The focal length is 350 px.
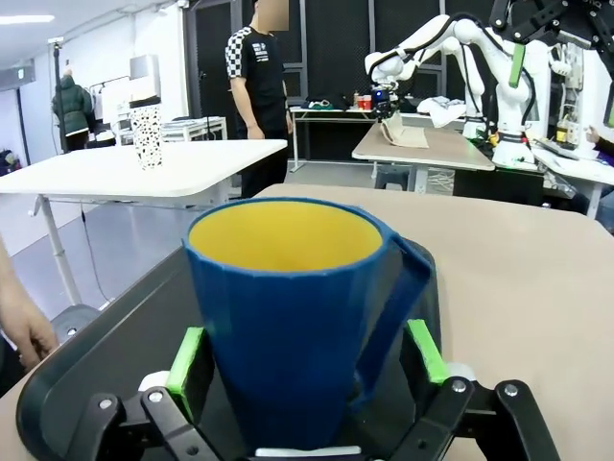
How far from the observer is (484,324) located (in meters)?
0.26

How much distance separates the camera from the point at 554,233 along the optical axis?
1.329ft

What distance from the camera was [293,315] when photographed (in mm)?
99

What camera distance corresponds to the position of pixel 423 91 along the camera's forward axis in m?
3.81

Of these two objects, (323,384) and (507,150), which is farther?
(507,150)

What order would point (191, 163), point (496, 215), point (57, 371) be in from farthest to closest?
point (191, 163) > point (496, 215) > point (57, 371)

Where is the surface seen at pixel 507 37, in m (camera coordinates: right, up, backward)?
(0.168, 0.167, -0.221)

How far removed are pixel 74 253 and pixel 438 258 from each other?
8.821 feet

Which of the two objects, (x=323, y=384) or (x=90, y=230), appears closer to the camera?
(x=323, y=384)

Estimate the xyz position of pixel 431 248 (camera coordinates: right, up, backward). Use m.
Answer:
(0.144, -0.012, -0.382)

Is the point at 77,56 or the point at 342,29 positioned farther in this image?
the point at 77,56

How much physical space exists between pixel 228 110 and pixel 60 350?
4.87 meters

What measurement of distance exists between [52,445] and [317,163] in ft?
14.64

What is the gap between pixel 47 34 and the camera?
12.349ft

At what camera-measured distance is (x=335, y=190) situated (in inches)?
22.87

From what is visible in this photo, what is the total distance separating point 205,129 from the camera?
343.1cm

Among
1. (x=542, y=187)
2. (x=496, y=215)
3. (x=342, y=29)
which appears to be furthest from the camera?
(x=342, y=29)

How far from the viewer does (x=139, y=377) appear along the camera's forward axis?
0.684 ft

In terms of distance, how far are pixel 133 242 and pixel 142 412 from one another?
264.7 centimetres

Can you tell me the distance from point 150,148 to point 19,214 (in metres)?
2.99

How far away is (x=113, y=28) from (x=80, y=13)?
0.68 metres

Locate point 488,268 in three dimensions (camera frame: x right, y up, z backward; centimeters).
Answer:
(19.4, -3.3, -33.3)

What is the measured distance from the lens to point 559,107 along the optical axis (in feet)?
10.80
